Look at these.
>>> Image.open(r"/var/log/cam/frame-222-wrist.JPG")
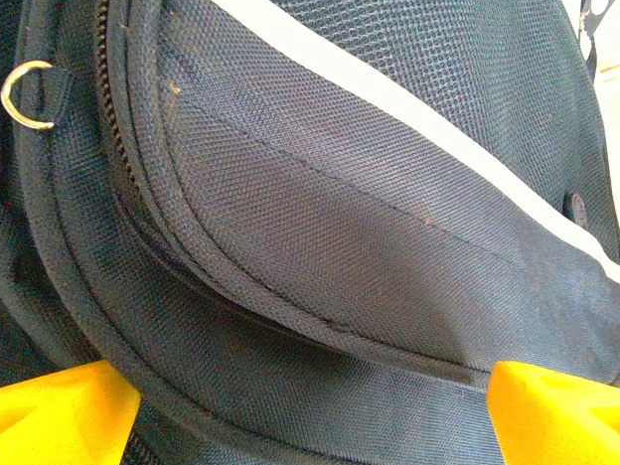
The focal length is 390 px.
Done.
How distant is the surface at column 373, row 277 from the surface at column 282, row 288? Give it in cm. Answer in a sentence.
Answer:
The surface at column 282, row 288 and the surface at column 373, row 277 sit about 2.3 cm from each other.
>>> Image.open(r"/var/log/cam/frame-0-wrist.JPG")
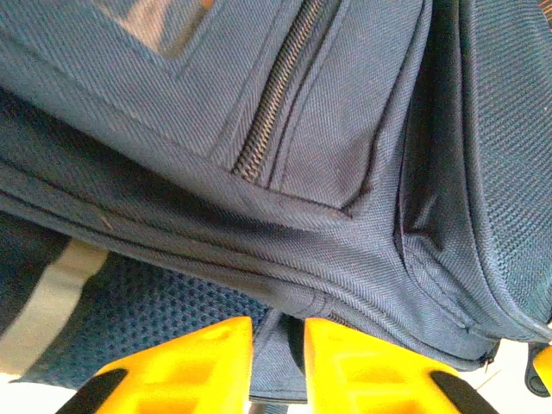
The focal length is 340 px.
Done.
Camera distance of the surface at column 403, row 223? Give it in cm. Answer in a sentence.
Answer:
The surface at column 403, row 223 lies at roughly 14.0 cm from the camera.
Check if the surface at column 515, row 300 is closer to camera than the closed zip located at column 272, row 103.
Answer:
No
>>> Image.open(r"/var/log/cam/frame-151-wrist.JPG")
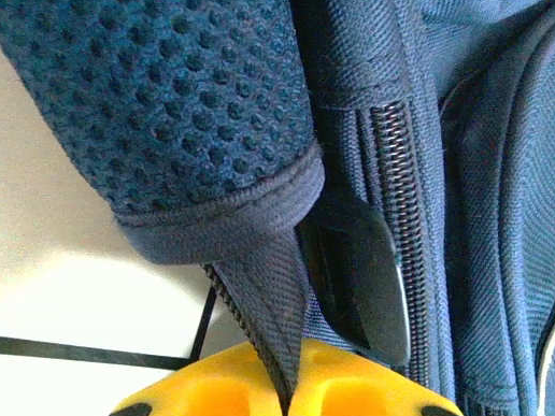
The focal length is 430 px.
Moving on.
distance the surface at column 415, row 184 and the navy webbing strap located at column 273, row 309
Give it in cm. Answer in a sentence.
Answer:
Measured point to point, the surface at column 415, row 184 and the navy webbing strap located at column 273, row 309 are 3.6 cm apart.
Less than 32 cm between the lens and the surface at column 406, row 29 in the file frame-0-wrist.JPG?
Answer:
Yes
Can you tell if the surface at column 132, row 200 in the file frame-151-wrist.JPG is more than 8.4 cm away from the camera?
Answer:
No
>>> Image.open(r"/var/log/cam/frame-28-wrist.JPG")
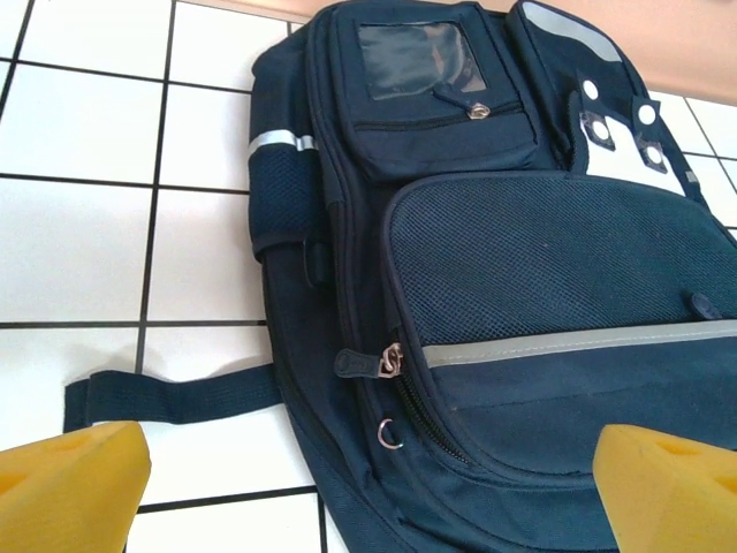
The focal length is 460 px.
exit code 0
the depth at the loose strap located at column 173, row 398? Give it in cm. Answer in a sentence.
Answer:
The distance from the camera to the loose strap located at column 173, row 398 is 25.0 cm.
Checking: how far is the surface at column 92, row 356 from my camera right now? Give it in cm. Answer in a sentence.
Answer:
The distance between the lens and the surface at column 92, row 356 is 25.3 cm.
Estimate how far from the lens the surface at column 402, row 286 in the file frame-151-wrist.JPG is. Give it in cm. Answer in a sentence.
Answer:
The surface at column 402, row 286 in the file frame-151-wrist.JPG lies at roughly 8.3 cm from the camera.
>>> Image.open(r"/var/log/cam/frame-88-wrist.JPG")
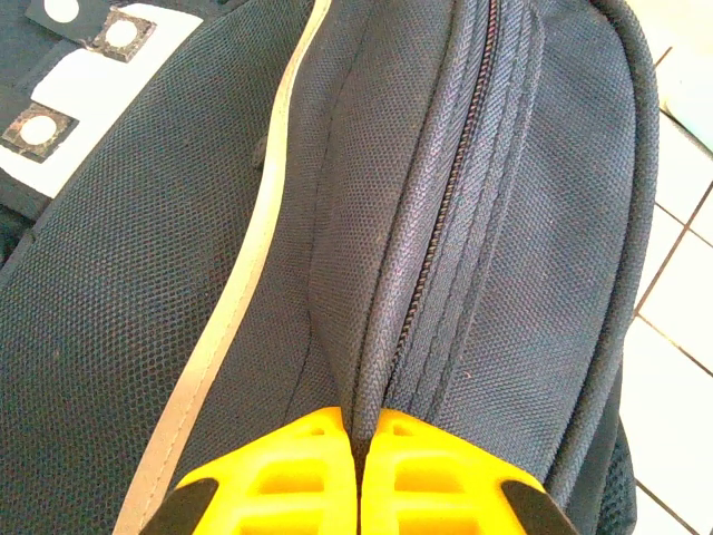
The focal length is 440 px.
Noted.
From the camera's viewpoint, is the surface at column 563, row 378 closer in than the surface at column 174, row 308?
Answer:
Yes
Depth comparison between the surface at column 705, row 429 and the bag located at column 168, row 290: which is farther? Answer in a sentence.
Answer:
Of the two, the surface at column 705, row 429 and the bag located at column 168, row 290, the farther is the surface at column 705, row 429.
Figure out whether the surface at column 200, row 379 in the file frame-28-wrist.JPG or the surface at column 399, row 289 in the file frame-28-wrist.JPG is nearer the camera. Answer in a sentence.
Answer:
Looking at the surface at column 399, row 289 in the file frame-28-wrist.JPG and the surface at column 200, row 379 in the file frame-28-wrist.JPG, the camera sits closer to the surface at column 399, row 289 in the file frame-28-wrist.JPG.
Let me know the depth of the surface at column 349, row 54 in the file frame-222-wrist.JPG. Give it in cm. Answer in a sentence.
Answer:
From where the picture was taken, the surface at column 349, row 54 in the file frame-222-wrist.JPG is about 9.4 cm away.
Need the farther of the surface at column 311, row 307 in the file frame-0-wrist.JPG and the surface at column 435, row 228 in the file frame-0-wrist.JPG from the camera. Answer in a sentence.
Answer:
Checking the surface at column 311, row 307 in the file frame-0-wrist.JPG against the surface at column 435, row 228 in the file frame-0-wrist.JPG, the farther from the camera turns out to be the surface at column 435, row 228 in the file frame-0-wrist.JPG.
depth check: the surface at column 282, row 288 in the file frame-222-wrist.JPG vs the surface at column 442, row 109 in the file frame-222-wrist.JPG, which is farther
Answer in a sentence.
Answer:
Of the two, the surface at column 282, row 288 in the file frame-222-wrist.JPG and the surface at column 442, row 109 in the file frame-222-wrist.JPG, the farther is the surface at column 442, row 109 in the file frame-222-wrist.JPG.
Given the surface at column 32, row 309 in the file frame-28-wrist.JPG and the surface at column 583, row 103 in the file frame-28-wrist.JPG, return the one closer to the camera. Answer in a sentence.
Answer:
The nearer to the camera, of the surface at column 32, row 309 in the file frame-28-wrist.JPG and the surface at column 583, row 103 in the file frame-28-wrist.JPG, is the surface at column 32, row 309 in the file frame-28-wrist.JPG.
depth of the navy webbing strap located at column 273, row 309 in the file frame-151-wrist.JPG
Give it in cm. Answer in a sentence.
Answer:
The navy webbing strap located at column 273, row 309 in the file frame-151-wrist.JPG appears at a camera distance of 6.7 cm.
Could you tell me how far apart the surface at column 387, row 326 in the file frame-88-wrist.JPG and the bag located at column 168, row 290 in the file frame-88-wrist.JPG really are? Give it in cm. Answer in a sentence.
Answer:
The straight-line distance between the surface at column 387, row 326 in the file frame-88-wrist.JPG and the bag located at column 168, row 290 in the file frame-88-wrist.JPG is 8.3 cm.
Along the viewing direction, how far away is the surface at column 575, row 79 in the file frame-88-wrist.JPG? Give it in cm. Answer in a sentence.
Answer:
The surface at column 575, row 79 in the file frame-88-wrist.JPG is at a depth of 10.2 cm.
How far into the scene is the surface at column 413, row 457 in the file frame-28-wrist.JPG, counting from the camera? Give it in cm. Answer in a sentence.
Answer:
From the lens, the surface at column 413, row 457 in the file frame-28-wrist.JPG is about 20.7 cm away.
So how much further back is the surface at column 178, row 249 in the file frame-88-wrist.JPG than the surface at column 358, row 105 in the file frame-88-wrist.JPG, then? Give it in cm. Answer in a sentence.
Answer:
Along the viewing axis, the surface at column 178, row 249 in the file frame-88-wrist.JPG lies beyond the surface at column 358, row 105 in the file frame-88-wrist.JPG by 4.2 cm.
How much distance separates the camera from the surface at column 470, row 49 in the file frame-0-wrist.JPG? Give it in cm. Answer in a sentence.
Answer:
The camera depth at the surface at column 470, row 49 in the file frame-0-wrist.JPG is 12.9 cm.
